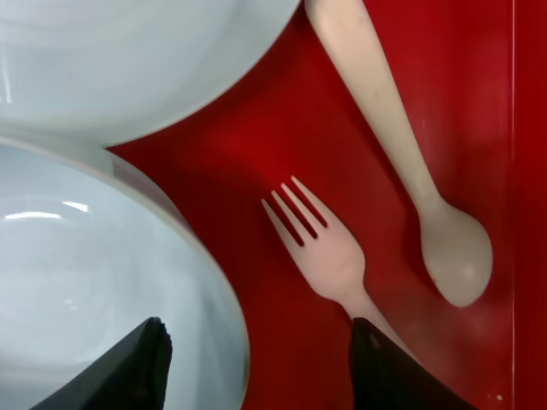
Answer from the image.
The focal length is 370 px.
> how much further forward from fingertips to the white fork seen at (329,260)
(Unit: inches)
Around 2.1 inches forward.
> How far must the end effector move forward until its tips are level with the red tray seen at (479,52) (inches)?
Looks like 4.1 inches.
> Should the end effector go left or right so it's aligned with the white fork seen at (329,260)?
Pretty sure it's right.
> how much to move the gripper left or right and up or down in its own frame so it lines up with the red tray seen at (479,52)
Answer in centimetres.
It's 9.6 centimetres right and 6.2 centimetres up.
